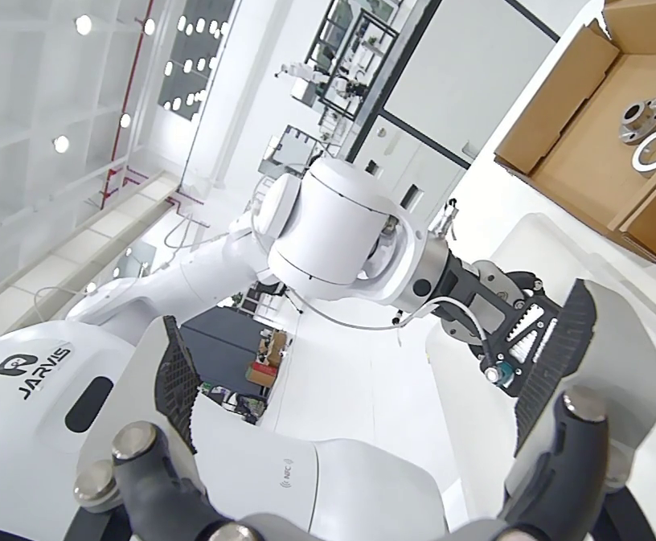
point (355,407) observed depth (meters) = 2.83
point (142,225) camera range (meters) = 6.49
lens-to-point (34,216) distance (meters) = 5.60
depth at the flange at (643,118) (meters) = 0.38
